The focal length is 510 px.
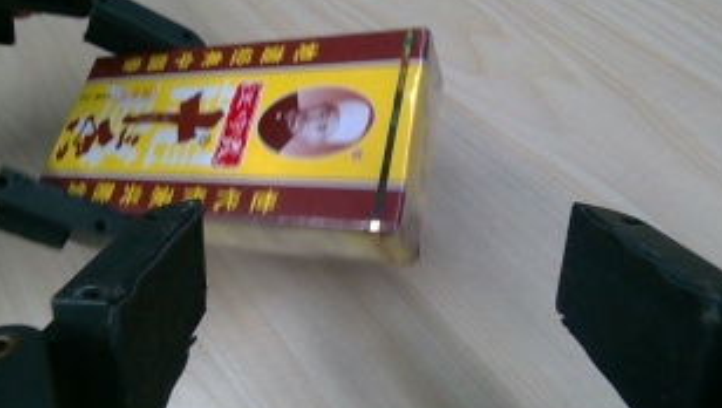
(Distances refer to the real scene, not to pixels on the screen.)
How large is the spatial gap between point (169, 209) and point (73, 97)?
202 millimetres

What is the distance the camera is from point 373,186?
123 millimetres

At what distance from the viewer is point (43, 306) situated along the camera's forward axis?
196 millimetres

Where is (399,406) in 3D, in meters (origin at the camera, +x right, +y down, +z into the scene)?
(0.012, 0.064, 0.164)

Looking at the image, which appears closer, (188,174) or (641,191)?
(188,174)

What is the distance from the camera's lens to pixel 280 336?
179mm

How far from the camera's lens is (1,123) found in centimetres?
24.5

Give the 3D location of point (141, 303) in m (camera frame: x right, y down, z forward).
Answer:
(-0.030, 0.013, 0.067)

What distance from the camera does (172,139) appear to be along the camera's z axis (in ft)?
0.488

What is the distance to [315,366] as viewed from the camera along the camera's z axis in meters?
0.173

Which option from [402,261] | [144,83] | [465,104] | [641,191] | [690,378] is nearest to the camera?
[690,378]

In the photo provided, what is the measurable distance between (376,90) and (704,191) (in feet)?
0.413

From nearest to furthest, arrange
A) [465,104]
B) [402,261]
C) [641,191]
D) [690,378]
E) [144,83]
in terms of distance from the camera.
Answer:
[690,378] → [402,261] → [144,83] → [641,191] → [465,104]

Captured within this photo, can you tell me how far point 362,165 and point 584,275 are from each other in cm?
5.7

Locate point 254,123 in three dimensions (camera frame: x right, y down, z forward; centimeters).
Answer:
(-3.0, -2.3, 14.2)

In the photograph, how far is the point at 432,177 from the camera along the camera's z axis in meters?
0.199

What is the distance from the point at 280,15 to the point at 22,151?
141 millimetres

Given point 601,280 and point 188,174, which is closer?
point 601,280

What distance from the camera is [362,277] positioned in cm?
18.5

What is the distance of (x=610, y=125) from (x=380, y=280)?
0.345ft

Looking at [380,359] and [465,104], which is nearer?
[380,359]

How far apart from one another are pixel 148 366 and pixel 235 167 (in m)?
0.075

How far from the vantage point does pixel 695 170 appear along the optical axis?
0.185 m
